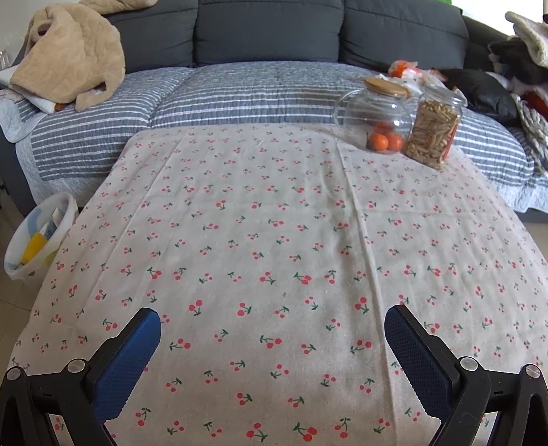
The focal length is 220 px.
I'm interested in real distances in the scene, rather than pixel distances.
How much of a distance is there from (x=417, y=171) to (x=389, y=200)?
0.411 ft

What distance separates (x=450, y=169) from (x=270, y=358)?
476mm

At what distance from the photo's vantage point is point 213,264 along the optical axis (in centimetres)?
26.8

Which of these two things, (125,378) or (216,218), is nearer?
(125,378)

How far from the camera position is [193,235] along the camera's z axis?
0.299 meters

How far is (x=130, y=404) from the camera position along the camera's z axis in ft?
0.474

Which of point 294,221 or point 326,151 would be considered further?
point 326,151

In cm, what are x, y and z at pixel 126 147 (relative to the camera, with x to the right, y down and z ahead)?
(-33.0, -16.8, 47.5)

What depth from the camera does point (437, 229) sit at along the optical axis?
31.4cm

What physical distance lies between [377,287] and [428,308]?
6.4cm

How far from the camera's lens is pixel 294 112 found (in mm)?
533

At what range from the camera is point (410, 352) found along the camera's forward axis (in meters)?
0.080

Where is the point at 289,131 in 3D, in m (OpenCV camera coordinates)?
(0.034, -0.202, 0.526)

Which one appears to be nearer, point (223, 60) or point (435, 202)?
point (435, 202)

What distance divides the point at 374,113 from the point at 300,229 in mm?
276

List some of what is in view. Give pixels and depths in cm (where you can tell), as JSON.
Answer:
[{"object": "grey sofa", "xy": [267, 26], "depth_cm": 76.7}, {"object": "tan blanket", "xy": [68, 51]}]

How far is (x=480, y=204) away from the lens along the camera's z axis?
352 mm

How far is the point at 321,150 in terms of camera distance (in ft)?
1.537
